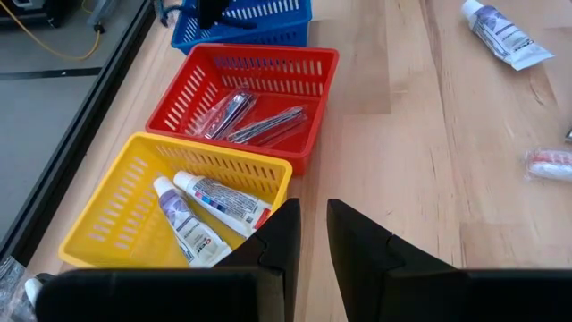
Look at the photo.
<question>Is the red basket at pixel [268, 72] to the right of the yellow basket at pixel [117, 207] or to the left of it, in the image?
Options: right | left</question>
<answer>right</answer>
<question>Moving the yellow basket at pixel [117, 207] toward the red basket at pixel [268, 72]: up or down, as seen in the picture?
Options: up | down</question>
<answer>up</answer>
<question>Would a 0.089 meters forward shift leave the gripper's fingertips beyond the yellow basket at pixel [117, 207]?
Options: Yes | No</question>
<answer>No</answer>
